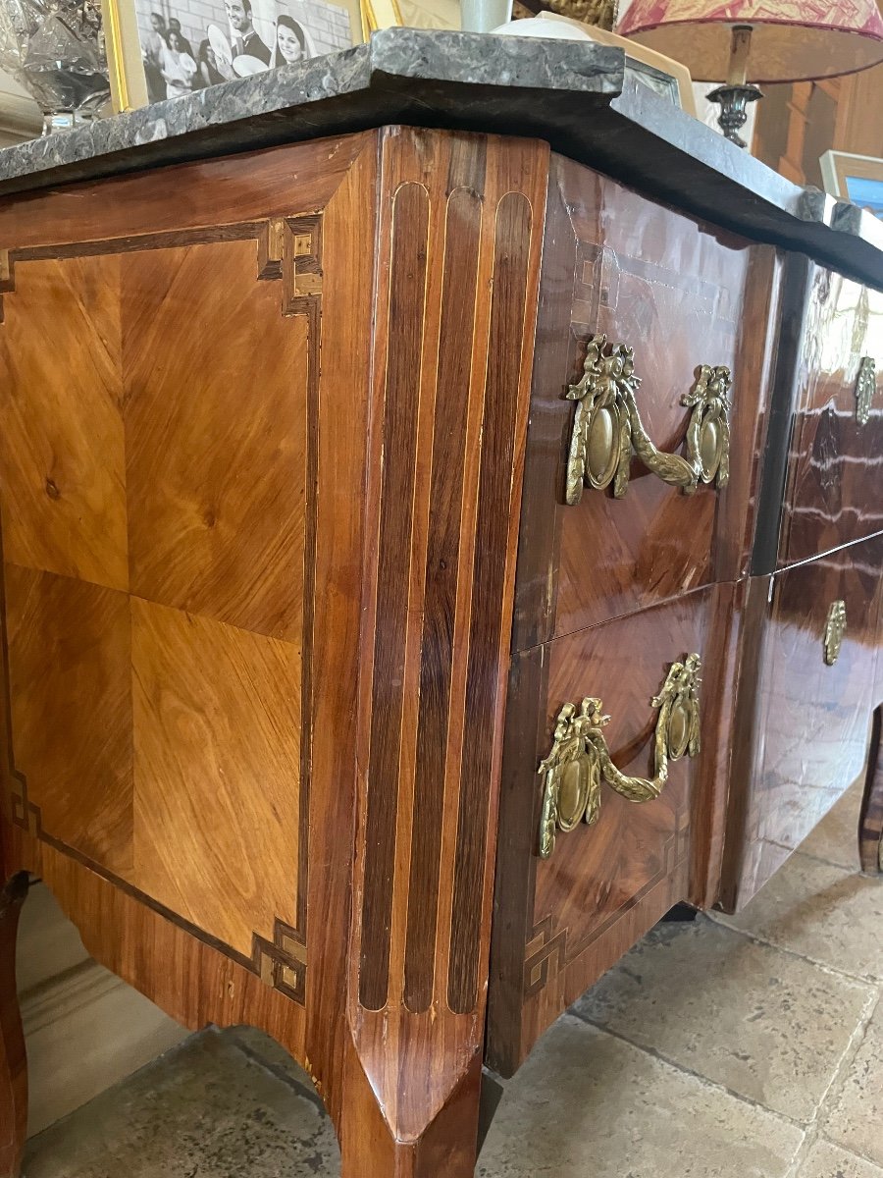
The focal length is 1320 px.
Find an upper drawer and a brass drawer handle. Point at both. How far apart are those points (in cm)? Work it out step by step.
Upper drawer: at (642, 416), depth ≈ 80.1 cm
Brass drawer handle: at (595, 762), depth ≈ 81.3 cm
Difference in the image plane ≈ 21.3 cm
Depth difference = 81.3 - 80.1 = 1.2 cm
Distance = √(difference in the image plane² + depth difference²) = √(21.3² + 1.2²) = 21.3 cm
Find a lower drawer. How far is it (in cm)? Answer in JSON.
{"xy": [625, 834], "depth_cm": 88.2}
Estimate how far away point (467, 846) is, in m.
0.733
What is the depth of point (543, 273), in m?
0.697
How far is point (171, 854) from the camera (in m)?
0.843
